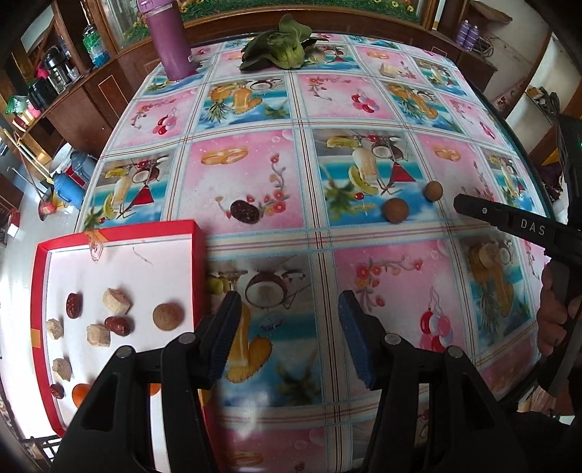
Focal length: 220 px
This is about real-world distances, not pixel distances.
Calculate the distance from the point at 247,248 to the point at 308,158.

4.5 inches.

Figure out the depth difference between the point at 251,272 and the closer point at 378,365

4.6 inches.

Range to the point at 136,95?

11.2 inches.

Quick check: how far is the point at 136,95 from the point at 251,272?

16.2 inches.

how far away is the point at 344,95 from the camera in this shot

10.6 inches.

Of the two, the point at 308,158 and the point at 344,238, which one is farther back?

The point at 308,158.

